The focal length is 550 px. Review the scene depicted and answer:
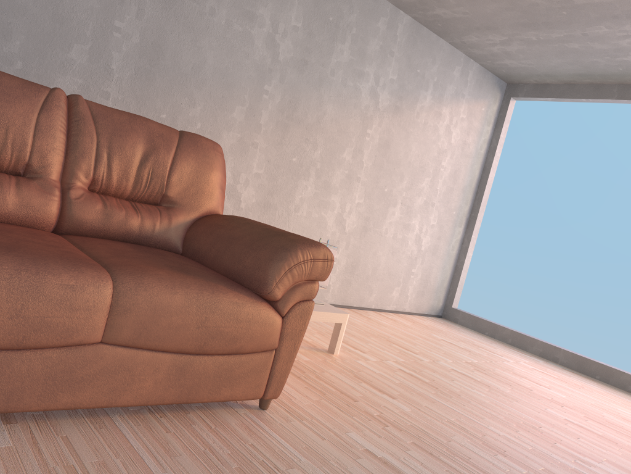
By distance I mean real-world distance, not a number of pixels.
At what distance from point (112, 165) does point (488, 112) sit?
4.24m

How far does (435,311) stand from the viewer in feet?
18.3

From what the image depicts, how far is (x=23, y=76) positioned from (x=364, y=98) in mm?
2446

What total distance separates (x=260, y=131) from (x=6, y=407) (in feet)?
8.78

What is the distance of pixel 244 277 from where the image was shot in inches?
78.2

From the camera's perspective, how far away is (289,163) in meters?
4.00

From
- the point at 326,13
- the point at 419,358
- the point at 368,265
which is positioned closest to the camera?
the point at 419,358

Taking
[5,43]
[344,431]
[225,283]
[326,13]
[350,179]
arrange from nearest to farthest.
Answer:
[225,283] → [344,431] → [5,43] → [326,13] → [350,179]

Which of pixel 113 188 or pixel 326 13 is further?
pixel 326 13

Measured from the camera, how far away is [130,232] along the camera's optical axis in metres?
2.13

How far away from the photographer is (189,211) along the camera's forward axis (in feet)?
7.83

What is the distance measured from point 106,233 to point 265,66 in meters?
2.03

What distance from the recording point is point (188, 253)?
2.31 m

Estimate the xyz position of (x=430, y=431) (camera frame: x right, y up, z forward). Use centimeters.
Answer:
(48, -81, 227)

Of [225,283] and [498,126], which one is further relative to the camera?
[498,126]

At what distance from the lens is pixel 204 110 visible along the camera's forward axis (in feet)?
11.4

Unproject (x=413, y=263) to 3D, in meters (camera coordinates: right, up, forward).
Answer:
(0.93, -0.25, 5.18)

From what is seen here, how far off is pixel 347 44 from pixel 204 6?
1203mm

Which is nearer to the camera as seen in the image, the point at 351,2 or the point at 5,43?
the point at 5,43

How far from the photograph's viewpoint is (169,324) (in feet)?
5.41

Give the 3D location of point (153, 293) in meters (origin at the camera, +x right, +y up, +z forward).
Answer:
(-0.48, -0.17, 1.62)

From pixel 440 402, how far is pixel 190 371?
1.46m

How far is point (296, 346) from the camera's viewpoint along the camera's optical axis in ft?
6.66
